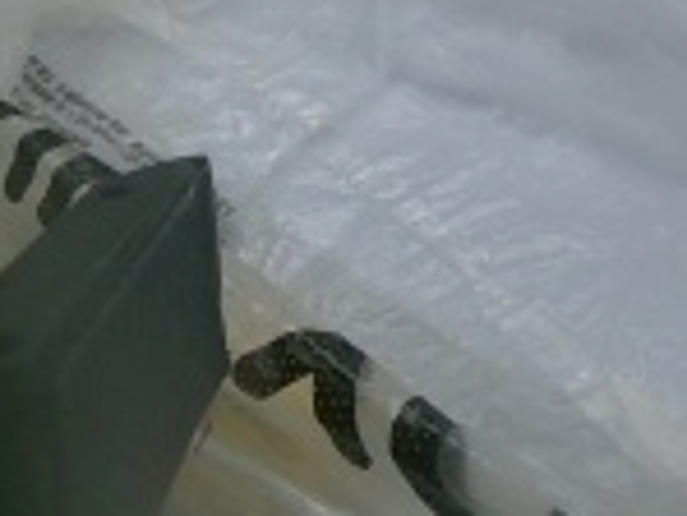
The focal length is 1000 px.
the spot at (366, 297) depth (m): 0.195
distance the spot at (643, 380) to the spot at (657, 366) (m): 0.004
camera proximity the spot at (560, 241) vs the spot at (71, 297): spot at (71, 297)
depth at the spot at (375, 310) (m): 0.192
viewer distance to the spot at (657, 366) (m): 0.176
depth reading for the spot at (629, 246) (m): 0.197
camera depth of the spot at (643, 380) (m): 0.174
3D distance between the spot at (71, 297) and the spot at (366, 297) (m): 0.123
